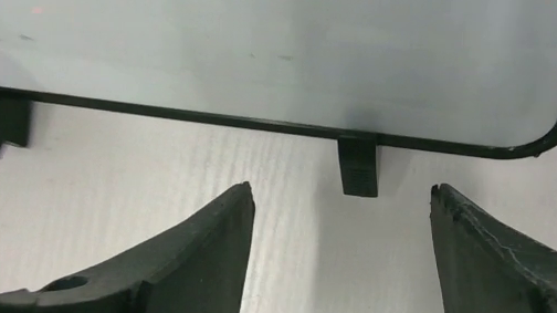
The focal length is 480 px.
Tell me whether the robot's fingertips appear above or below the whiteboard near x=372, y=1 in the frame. Below
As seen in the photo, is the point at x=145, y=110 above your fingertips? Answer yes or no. Yes
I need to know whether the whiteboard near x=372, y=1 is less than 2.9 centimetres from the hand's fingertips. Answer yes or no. No
